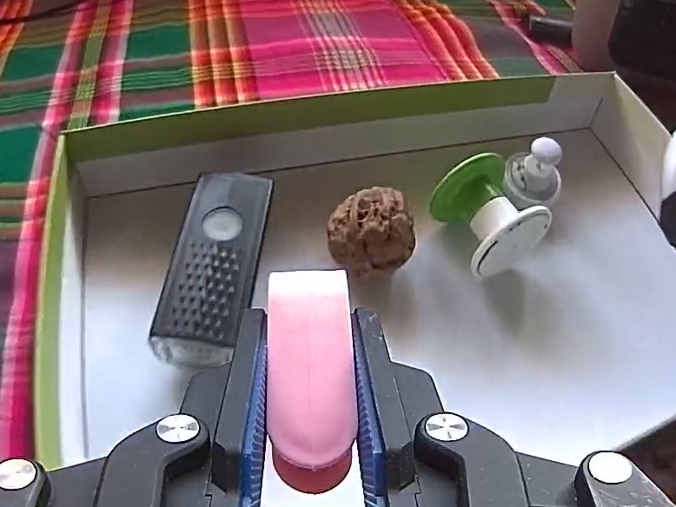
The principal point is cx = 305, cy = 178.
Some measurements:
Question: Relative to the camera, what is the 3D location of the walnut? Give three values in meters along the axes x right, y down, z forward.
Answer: (0.020, 0.012, 0.162)

